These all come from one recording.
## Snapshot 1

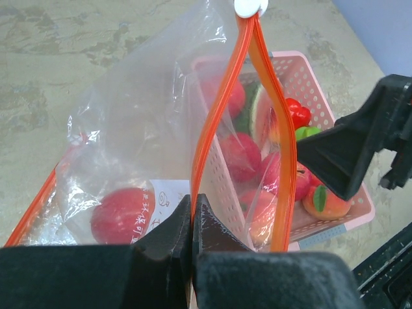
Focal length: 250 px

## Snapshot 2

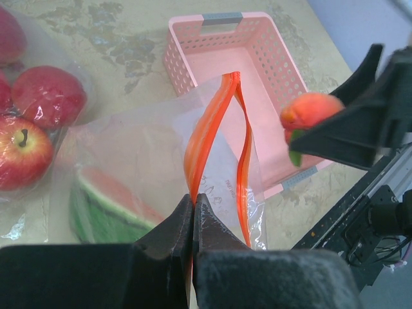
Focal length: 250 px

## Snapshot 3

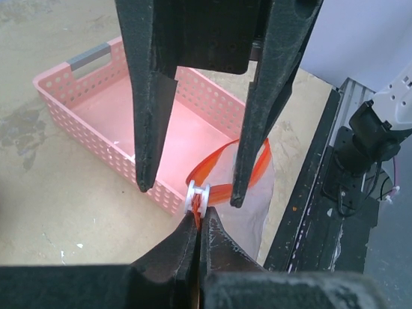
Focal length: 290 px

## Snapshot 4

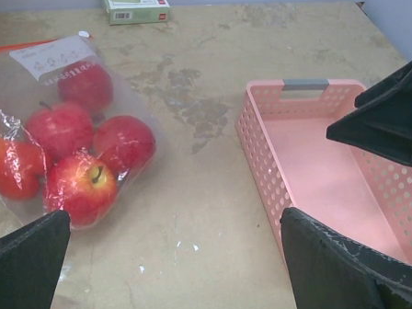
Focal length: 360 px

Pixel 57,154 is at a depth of 381mm.
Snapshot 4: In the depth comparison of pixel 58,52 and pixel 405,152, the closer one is pixel 405,152.
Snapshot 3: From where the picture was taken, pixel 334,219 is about 481mm away.
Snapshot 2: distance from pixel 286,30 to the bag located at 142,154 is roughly 470mm
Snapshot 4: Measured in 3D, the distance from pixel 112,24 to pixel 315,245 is 604mm.
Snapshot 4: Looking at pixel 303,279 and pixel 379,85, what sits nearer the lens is pixel 303,279.
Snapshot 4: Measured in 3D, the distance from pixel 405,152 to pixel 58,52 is 385mm.
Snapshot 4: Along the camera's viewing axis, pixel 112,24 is 623mm out.
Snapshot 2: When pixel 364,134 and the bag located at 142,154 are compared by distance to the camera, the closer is pixel 364,134.
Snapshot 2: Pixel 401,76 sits 192mm from the camera.
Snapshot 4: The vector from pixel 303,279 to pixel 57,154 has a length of 325mm.
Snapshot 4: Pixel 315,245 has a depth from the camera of 113mm.
